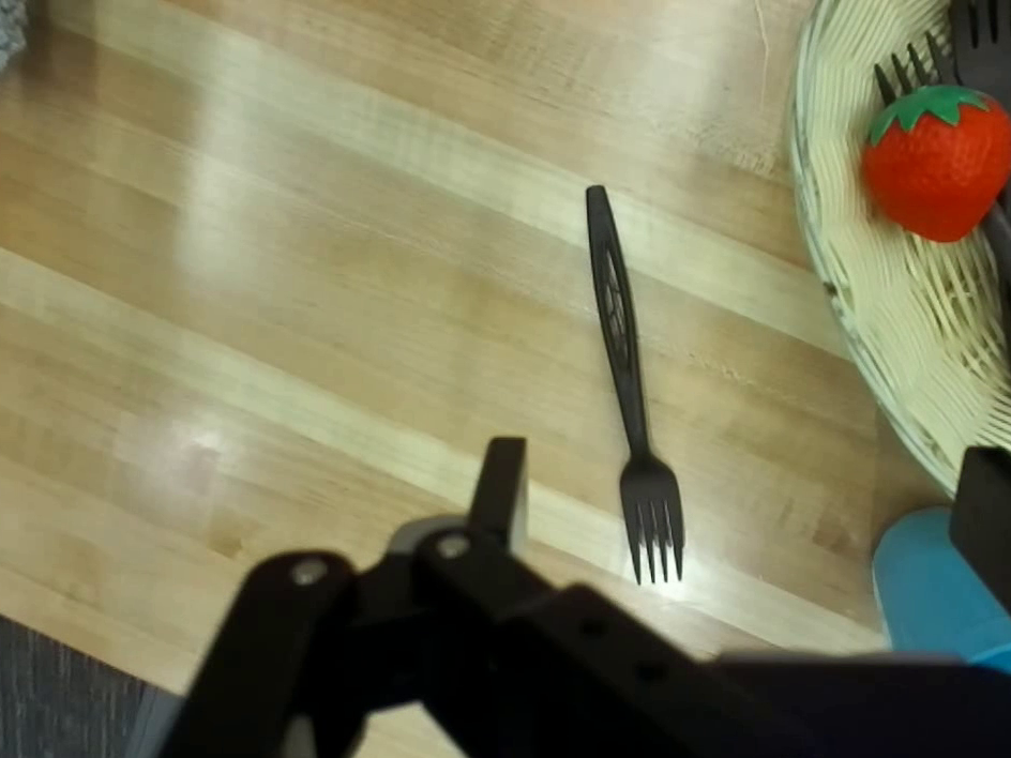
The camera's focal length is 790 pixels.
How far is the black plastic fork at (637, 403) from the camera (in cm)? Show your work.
Real size ≈ 15.0 cm
Endpoints: (612, 212), (658, 553)
Size in the image = √((658 - 612)² + (553 - 212)²) = 344 px
Distance = focal length × real size / size in the image = 790 × 15.0 / 344 = 34.4 cm
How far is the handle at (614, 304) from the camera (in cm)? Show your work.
Real size ≈ 11.2 cm
Endpoints: (596, 187), (639, 454)
Size in the image = √((639 - 596)² + (454 - 187)²) = 270 px
Distance = focal length × real size / size in the image = 790 × 11.2 / 270 = 32.8 cm
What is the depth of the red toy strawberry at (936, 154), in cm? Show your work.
Real size ≈ 4.6 cm
Endpoints: (877, 116), (997, 195)
Size in the image = √((997 - 877)² + (195 - 116)²) = 144 px
Distance = focal length × real size / size in the image = 790 × 4.6 / 144 = 25.2 cm
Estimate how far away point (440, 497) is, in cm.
36.4
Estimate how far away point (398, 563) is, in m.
0.116
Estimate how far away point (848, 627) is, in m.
0.348
